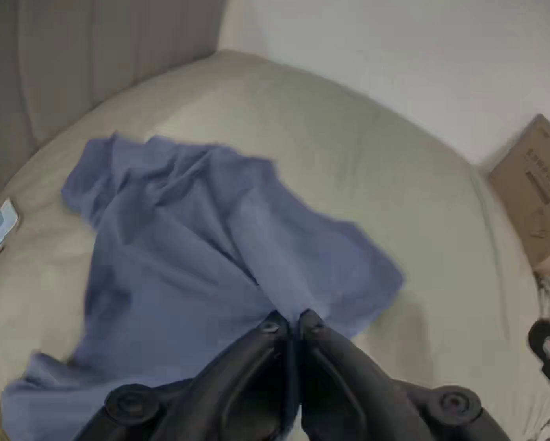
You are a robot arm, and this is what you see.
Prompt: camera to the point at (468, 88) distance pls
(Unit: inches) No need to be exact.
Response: I'd say 23in.

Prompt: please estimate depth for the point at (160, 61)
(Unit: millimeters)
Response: Somewhere near 489mm.

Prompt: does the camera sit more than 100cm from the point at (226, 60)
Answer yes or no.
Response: no

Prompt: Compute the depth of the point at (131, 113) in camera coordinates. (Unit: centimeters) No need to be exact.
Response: About 37cm.

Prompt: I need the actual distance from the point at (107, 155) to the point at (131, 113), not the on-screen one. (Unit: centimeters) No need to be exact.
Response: It comes to 16cm.

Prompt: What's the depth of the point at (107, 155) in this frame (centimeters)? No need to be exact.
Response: The point at (107, 155) sits about 27cm away.

